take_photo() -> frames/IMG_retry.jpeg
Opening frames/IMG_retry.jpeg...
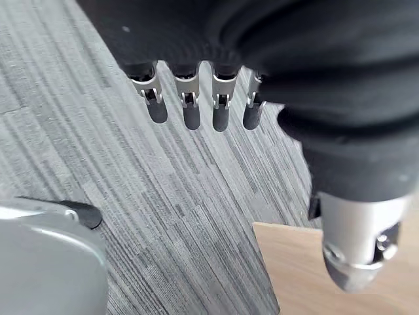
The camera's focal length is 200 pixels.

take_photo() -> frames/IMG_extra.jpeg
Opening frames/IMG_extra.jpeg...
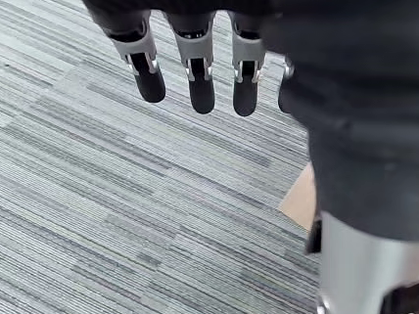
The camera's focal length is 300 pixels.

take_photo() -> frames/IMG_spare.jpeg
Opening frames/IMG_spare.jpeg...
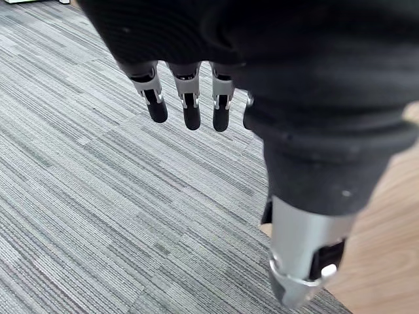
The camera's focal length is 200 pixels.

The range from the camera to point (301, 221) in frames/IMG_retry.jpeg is 39.9 in.
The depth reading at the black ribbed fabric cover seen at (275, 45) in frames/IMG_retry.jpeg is 1.6 in.
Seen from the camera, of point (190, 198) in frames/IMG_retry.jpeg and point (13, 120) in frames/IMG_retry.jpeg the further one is point (190, 198) in frames/IMG_retry.jpeg.
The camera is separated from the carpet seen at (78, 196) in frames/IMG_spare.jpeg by 22.2 in.
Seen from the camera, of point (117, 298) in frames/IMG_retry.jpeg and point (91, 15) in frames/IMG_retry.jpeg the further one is point (117, 298) in frames/IMG_retry.jpeg.
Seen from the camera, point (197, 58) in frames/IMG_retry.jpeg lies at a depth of 2.6 in.
